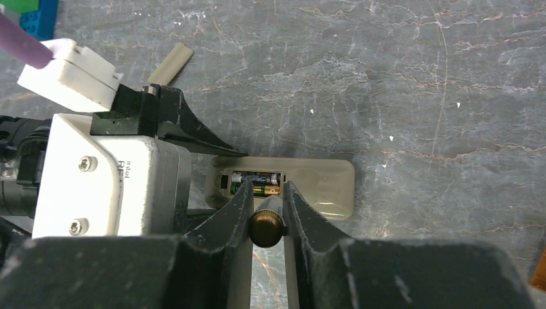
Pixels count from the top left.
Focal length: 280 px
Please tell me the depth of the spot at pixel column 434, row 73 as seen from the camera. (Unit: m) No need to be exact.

0.23 metres

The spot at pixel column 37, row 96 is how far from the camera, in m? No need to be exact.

0.36 metres

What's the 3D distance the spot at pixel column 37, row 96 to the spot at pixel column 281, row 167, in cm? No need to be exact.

35 centimetres

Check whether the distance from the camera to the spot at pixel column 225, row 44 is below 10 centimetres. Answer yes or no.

no

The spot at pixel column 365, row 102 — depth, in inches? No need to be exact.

10 inches

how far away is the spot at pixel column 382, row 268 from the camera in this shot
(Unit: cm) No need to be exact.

3 centimetres

